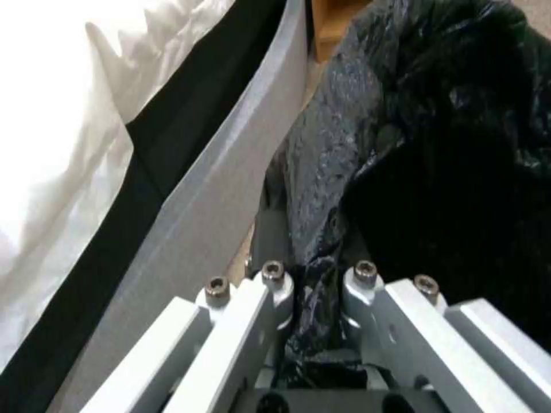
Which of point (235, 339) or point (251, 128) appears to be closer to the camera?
point (235, 339)

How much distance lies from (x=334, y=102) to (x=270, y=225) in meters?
0.047

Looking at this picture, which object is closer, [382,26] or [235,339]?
[235,339]

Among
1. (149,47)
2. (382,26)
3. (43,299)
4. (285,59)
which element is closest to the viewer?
(382,26)

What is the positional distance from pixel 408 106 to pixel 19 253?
11.98 inches

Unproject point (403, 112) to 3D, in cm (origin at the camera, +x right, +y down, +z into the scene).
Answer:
(6.4, -3.5, 13.8)

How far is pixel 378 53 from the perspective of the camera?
0.407ft

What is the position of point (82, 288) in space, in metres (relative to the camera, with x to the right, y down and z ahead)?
(-0.244, 0.078, 0.350)

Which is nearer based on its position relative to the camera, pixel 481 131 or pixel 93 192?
pixel 481 131

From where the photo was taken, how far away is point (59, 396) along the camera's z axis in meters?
0.350

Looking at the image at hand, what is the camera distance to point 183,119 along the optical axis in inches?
18.91

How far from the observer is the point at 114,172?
315mm

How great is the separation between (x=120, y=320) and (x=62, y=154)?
23.1 cm

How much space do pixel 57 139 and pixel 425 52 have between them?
27.9 centimetres

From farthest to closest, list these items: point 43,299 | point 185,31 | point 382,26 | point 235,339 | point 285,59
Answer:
point 285,59 → point 185,31 → point 43,299 → point 382,26 → point 235,339

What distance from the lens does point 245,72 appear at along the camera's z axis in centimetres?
63.0

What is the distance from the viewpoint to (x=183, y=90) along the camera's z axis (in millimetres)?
467

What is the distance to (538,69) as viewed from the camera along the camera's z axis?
12.2 cm

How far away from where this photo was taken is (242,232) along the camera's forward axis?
622mm

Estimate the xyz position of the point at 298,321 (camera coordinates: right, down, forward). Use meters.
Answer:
(0.007, 0.029, 0.092)

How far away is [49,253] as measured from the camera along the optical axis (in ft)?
0.855

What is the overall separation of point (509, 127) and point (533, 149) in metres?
0.013

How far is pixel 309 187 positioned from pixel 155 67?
0.357 m
